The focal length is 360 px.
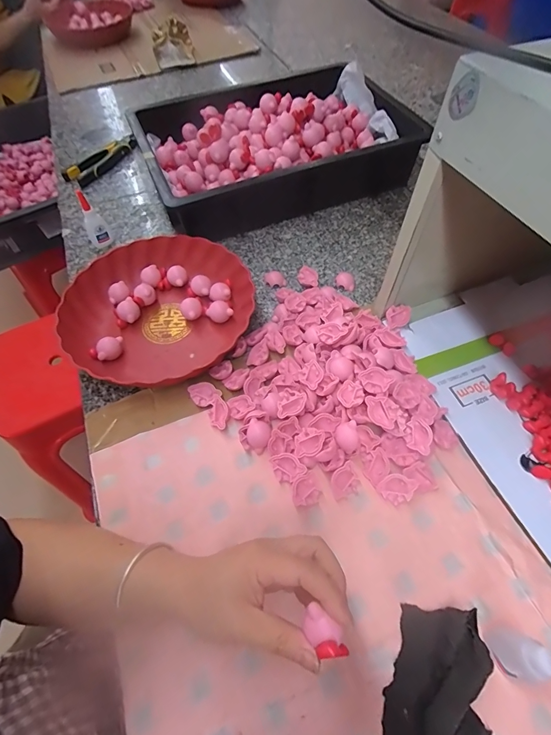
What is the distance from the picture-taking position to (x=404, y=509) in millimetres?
359

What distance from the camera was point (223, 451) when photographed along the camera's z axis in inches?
15.56

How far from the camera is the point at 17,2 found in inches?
37.90

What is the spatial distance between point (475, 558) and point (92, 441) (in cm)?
40.2

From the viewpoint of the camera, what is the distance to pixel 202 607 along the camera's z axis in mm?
251

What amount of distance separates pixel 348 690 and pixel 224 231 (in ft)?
1.848

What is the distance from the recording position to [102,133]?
76.3 centimetres

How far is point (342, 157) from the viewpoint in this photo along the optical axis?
0.540 m

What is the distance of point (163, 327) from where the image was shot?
0.486 meters

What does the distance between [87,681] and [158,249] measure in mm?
481

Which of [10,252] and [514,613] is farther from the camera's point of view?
[10,252]

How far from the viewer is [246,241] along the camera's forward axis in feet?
1.897

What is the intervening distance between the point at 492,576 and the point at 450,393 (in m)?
0.179

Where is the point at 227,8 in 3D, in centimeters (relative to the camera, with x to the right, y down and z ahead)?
(-14.3, -106.2, 107.2)

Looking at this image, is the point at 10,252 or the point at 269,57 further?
the point at 269,57

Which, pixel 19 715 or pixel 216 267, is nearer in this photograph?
pixel 19 715

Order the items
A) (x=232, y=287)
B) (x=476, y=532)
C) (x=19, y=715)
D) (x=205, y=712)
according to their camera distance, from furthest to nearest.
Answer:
(x=232, y=287), (x=476, y=532), (x=205, y=712), (x=19, y=715)

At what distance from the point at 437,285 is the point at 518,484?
245 mm

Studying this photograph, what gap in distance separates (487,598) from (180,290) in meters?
0.490

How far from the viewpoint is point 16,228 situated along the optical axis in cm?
82.6

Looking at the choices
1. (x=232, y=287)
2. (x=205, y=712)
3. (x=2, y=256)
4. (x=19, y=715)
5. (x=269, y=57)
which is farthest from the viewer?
(x=269, y=57)

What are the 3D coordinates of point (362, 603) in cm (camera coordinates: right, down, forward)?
(7.6, 20.8, 31.9)

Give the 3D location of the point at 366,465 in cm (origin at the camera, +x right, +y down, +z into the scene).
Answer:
(9.5, 10.2, 37.7)
